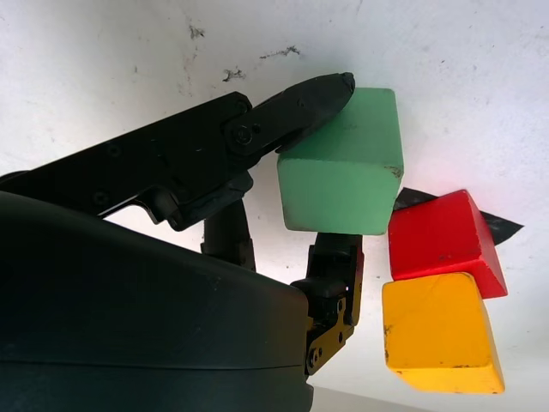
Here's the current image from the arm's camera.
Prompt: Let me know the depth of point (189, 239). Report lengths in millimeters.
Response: 277mm

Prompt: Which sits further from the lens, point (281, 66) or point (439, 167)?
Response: point (439, 167)

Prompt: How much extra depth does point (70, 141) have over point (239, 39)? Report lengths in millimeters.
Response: 64mm

